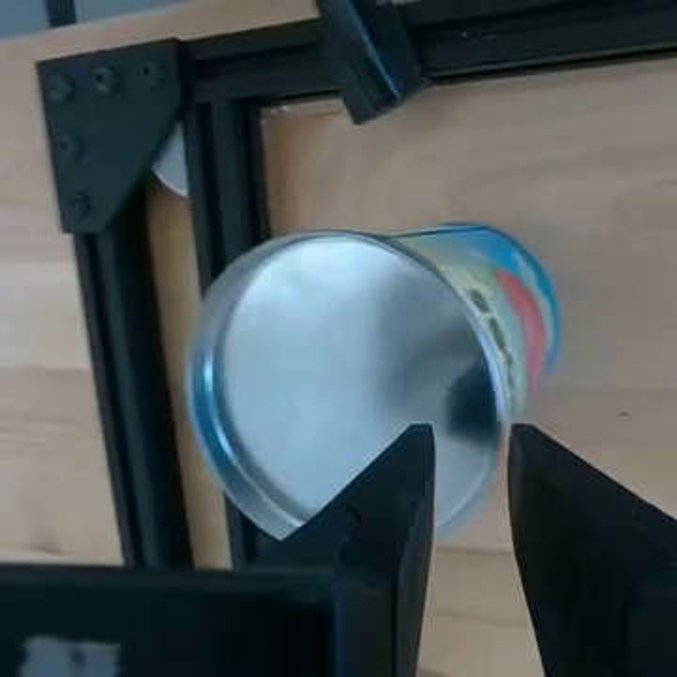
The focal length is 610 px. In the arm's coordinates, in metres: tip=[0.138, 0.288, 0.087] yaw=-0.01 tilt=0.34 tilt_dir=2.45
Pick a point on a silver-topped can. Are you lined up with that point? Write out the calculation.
Silver-topped can: pixel (371, 331)
Where the gripper would land: (476, 435)
Error right in the picture ≈ -0.020 m
Error up in the picture ≈ 0.020 m
Picture right, in the arm's axes = (cos(yaw), sin(yaw)) = (cos(-0.01), sin(-0.01)) = (1.000, -0.010)
Picture up, in the arm's axes = (-sin(yaw), cos(yaw)) = (0.010, 1.000)
Move = error right * picture right + error up * picture up = -0.020 * (1.000, -0.010) + 0.020 * (0.010, 1.000) = (-0.020, 0.020) m
Target = tip + move = (0.138, 0.288) + (-0.020, 0.020) = (0.118, 0.308) m
Length of the move = sqrt((-0.020)^2 + 0.020^2) = 0.028 m
Lined up (within 0.02 m)? 0.028 >= 0.02, so no
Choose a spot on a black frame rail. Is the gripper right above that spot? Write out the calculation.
Black frame rail: pixel (362, 55)
Where the gripper would land: (476, 435)
Error right in the picture ≈ -0.045 m
Error up in the picture ≈ 0.094 m
Picture right, in the arm's axes = (cos(yaw), sin(yaw)) = (cos(-0.01), sin(-0.01)) = (1.000, -0.010)
Picture up, in the arm's axes = (-sin(yaw), cos(yaw)) = (0.010, 1.000)
Move = error right * picture right + error up * picture up = -0.045 * (1.000, -0.010) + 0.094 * (0.010, 1.000) = (-0.044, 0.094) m
Target = tip + move = (0.138, 0.288) + (-0.044, 0.094) = (0.094, 0.382) m
Length of the move = sqrt((-0.044)^2 + 0.094^2) = 0.104 m
Lined up (within 0.02 m)? 0.104 >= 0.02, so no
